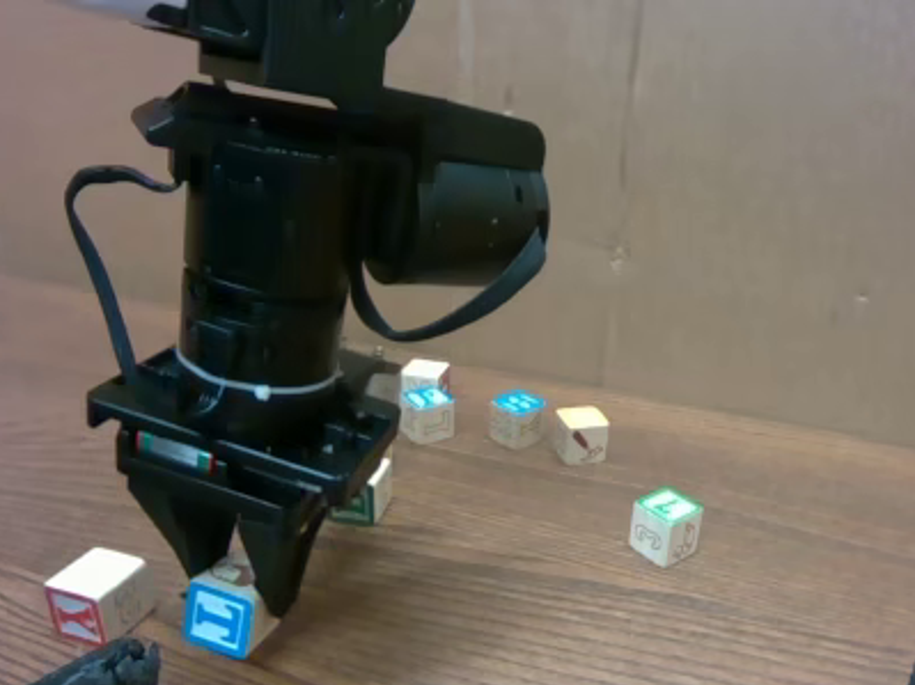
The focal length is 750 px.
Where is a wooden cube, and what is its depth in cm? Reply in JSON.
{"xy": [519, 408], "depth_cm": 53.4}
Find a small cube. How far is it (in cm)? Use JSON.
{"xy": [102, 594], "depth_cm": 33.1}
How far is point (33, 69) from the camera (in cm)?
77.4
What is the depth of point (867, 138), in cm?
51.8
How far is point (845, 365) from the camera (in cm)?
58.3
